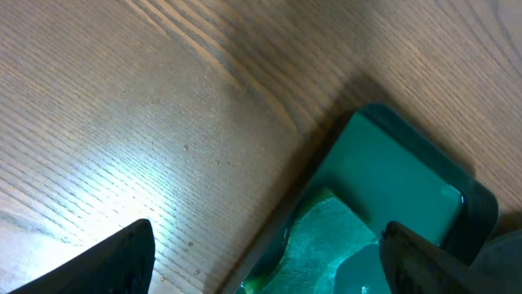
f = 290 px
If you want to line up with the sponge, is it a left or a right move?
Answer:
right
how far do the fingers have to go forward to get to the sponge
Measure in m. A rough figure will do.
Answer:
0.12
